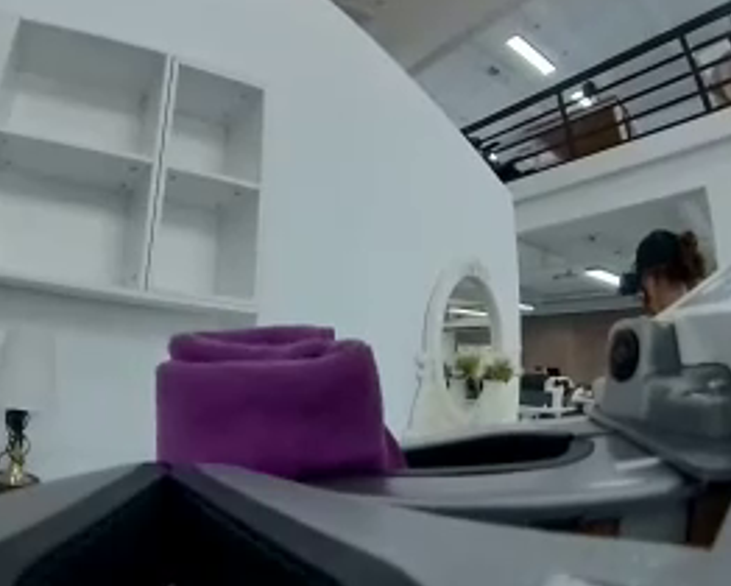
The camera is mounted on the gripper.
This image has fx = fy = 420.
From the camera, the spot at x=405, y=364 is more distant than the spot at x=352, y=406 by 1.581 m.
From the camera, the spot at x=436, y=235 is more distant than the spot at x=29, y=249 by 1.103 m.
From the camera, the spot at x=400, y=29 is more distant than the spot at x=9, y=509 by 5.077 m.
